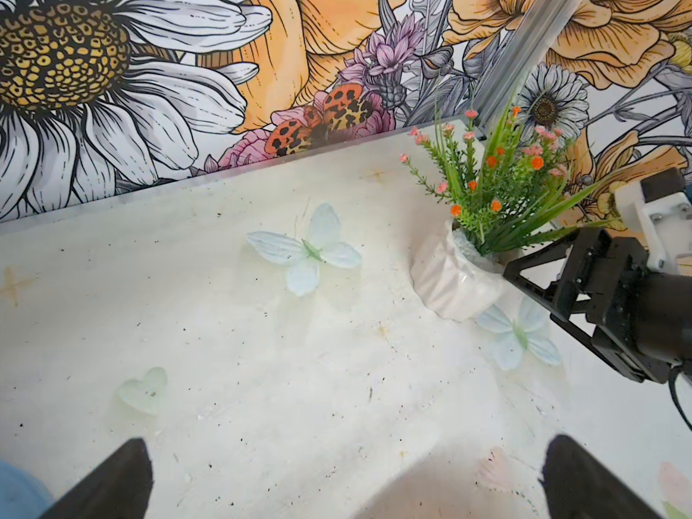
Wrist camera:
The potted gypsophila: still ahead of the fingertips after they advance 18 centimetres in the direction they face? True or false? True
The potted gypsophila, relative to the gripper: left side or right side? Right
